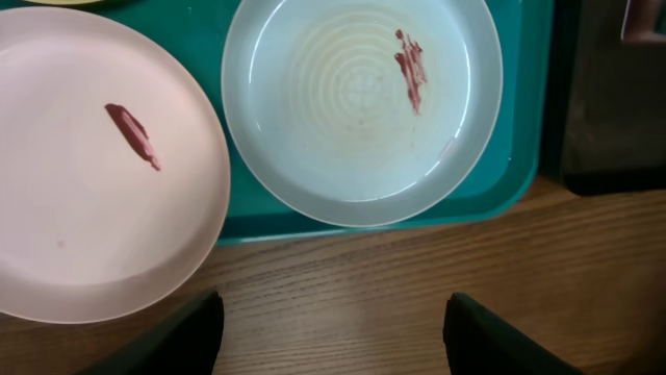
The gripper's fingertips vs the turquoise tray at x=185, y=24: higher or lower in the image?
lower
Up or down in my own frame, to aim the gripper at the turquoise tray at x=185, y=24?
up
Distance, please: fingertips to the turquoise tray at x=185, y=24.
8.0 inches
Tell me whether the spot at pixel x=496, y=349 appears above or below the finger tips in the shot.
below
